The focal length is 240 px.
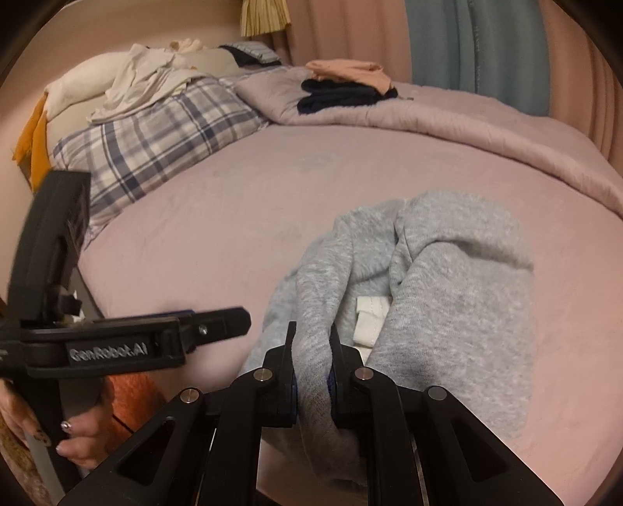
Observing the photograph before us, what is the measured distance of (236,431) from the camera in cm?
5.0

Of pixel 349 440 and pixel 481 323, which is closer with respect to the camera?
pixel 349 440

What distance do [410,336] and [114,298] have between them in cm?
36.0

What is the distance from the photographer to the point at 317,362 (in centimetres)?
8.4

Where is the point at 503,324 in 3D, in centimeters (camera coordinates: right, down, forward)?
(12.4, 3.8, 11.5)

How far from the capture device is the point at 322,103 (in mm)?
589

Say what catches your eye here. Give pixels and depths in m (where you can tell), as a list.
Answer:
- bunched pink duvet [467,124]: 0.407 m
- grey garment [447,273]
- white label [369,319]: 0.135 m
- plaid pillow [155,143]: 0.467 m

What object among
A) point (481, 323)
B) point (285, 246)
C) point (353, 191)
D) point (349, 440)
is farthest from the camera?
point (353, 191)

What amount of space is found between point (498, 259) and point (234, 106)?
0.801m

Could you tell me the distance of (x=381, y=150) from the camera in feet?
1.428

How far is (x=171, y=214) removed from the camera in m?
0.376

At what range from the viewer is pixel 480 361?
10.3 cm

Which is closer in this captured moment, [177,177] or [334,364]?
[334,364]

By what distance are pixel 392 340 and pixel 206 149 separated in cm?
68.0

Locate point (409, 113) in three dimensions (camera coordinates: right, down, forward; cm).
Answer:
(24.9, -38.6, 48.4)

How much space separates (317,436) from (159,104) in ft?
2.640

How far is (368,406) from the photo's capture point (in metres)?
0.064

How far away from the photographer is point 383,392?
2.57 inches
